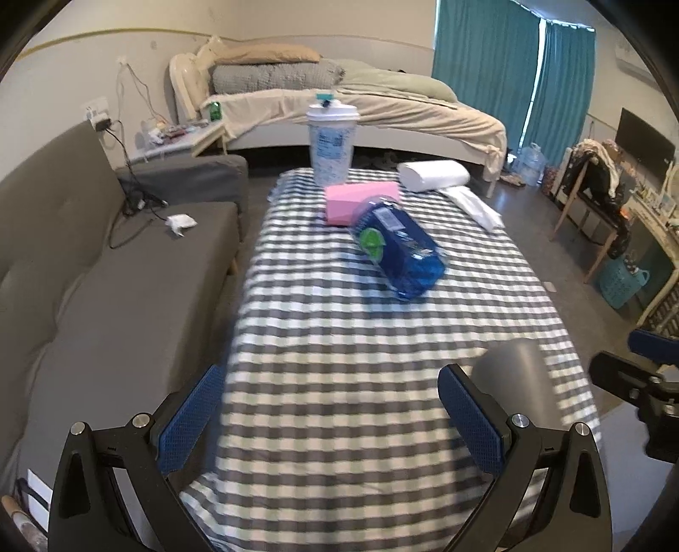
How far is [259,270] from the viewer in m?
0.293

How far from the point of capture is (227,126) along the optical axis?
4.081 feet

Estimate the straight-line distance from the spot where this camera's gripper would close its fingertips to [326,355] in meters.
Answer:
0.096

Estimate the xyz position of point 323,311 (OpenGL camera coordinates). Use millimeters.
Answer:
(-6, -20, -256)

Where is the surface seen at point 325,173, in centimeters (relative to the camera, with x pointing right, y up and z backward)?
(-0.6, 20.3, -41.8)

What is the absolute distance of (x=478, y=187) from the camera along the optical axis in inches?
65.93

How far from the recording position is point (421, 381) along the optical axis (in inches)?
8.22

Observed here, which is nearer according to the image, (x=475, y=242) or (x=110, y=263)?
(x=475, y=242)

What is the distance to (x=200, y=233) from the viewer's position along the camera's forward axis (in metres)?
0.677

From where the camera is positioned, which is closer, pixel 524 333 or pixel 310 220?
pixel 524 333

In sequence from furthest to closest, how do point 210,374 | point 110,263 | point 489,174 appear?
point 489,174
point 110,263
point 210,374

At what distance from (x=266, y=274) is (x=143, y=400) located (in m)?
0.368

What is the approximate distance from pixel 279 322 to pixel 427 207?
0.324m

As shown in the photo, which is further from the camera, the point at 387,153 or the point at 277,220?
the point at 387,153

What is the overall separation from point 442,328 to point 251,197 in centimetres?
136.8

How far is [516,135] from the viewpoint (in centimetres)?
245.7

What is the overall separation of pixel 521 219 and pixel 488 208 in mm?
1603

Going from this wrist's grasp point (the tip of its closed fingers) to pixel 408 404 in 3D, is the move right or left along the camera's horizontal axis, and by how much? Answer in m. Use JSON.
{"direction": "right", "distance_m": 0.065}

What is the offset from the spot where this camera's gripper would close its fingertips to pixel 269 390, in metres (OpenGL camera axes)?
(-0.049, -0.046, -0.069)

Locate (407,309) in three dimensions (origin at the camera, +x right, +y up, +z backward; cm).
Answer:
(8.1, -1.9, -26.2)

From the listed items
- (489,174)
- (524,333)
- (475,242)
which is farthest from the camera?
(489,174)

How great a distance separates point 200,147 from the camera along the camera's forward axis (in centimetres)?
96.0

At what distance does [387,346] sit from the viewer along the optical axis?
0.763 feet

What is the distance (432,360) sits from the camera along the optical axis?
0.729 ft

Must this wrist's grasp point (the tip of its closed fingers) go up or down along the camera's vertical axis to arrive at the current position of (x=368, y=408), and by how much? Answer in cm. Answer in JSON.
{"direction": "down", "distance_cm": 5.9}

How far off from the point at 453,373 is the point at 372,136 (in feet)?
5.239

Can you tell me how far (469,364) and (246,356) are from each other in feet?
0.686
